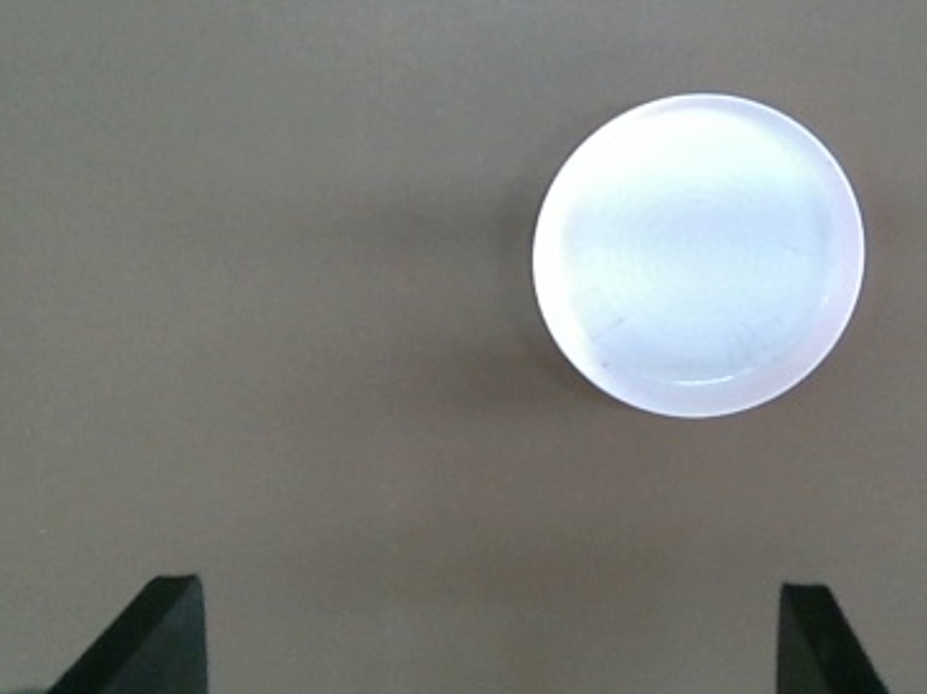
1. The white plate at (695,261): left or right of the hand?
Pretty sure it's right.
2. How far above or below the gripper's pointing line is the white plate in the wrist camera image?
It's 0.8 centimeters up.
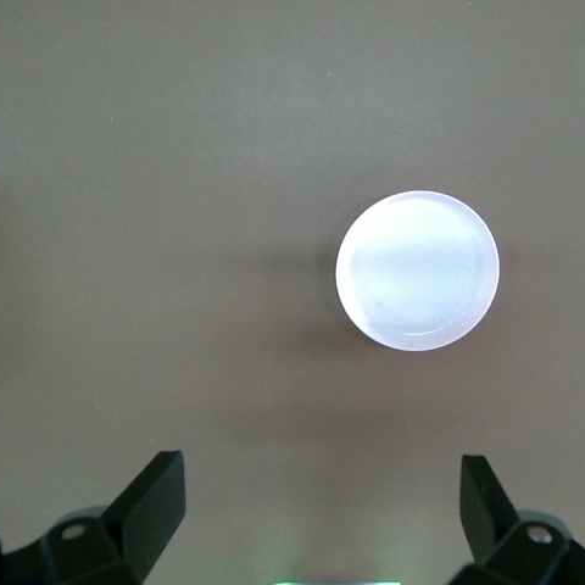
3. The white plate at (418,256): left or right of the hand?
Pretty sure it's right.
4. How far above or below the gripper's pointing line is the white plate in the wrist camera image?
It's 5.9 centimeters up.
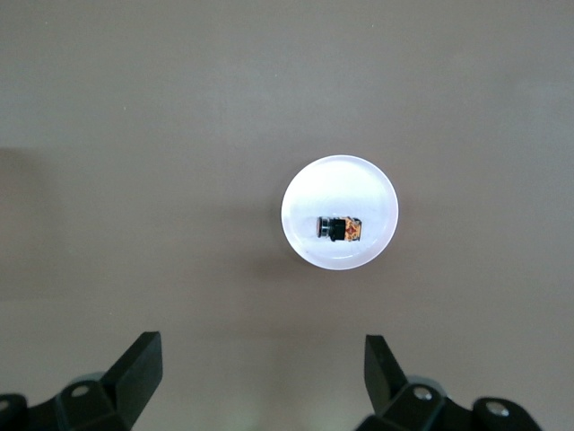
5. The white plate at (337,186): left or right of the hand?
Pretty sure it's right.
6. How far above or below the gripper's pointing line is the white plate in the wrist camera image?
It's 6.3 centimeters up.
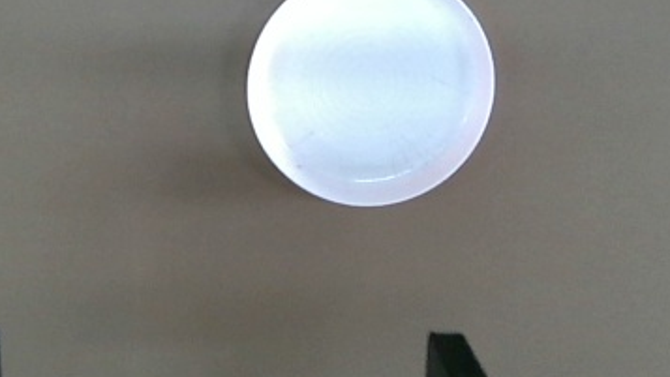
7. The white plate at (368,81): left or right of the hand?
Pretty sure it's right.
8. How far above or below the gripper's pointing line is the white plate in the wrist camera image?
It's 1.7 centimeters up.
